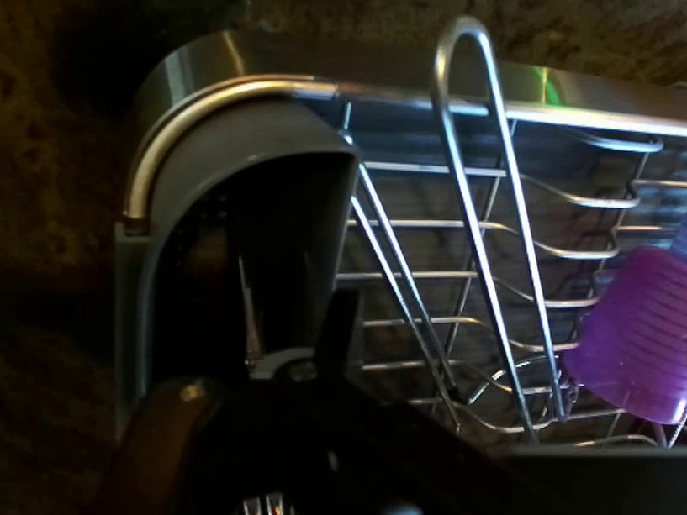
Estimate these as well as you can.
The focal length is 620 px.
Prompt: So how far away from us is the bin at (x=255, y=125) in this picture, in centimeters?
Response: 17.4

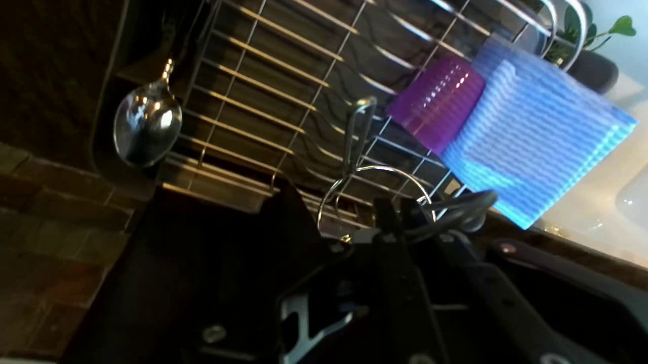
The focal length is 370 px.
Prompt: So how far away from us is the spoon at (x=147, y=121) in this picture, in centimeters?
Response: 23.8

